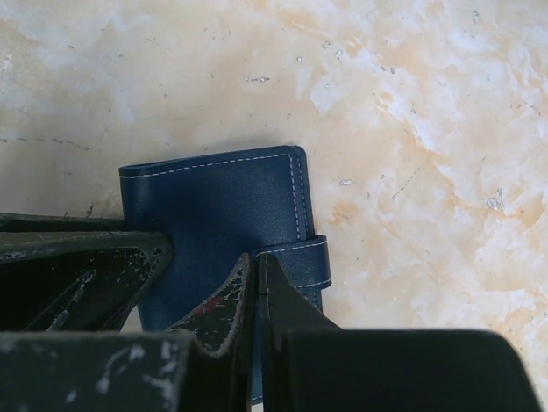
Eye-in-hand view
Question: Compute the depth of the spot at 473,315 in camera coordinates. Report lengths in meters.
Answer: 0.205 meters

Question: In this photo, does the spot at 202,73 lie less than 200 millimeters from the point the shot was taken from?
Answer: Yep

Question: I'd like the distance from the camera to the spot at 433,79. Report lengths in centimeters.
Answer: 18.8 centimeters

